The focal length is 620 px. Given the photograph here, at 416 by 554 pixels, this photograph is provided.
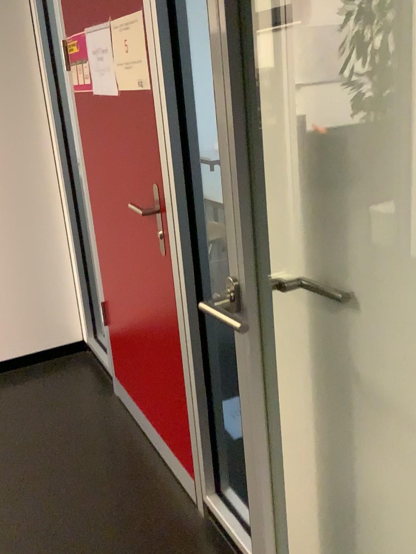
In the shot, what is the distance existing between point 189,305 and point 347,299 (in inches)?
31.1

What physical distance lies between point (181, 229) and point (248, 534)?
835 mm

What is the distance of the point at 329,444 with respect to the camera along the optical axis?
1.26 metres

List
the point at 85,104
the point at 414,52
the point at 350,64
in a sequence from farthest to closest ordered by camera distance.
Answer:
the point at 85,104
the point at 350,64
the point at 414,52

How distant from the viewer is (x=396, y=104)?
0.87 metres

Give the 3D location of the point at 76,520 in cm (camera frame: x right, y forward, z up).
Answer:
(-45, 216, -83)

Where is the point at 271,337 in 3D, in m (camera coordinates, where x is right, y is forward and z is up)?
(0.12, 1.13, -0.11)

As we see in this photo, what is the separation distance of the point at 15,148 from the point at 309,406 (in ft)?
7.59

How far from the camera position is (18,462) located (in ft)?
8.29

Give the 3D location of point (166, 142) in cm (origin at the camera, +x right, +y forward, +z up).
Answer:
(-12, 175, 38)

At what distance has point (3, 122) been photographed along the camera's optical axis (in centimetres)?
300

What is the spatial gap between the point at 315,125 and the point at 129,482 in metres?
1.70

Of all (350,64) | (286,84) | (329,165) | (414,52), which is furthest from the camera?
(286,84)

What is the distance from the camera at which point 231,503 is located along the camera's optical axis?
1.99 metres

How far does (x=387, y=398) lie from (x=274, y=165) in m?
0.49

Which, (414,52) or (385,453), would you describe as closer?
(414,52)

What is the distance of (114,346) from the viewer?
262 centimetres

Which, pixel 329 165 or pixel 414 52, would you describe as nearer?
pixel 414 52

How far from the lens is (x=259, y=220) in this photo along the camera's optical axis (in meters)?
1.05

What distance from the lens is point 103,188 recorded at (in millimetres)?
2408

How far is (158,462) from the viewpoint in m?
2.43

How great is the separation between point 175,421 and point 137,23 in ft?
4.36

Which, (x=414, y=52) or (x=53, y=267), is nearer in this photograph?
(x=414, y=52)
